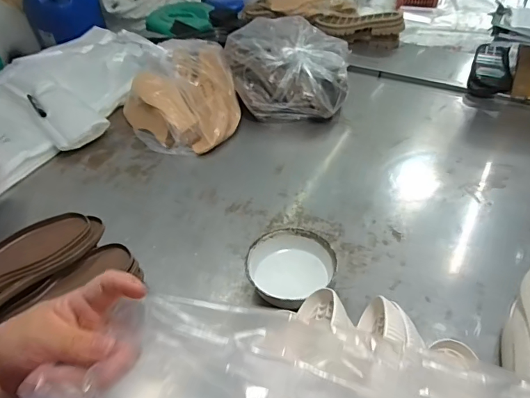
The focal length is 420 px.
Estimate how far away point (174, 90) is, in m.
0.985
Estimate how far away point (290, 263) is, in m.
0.693
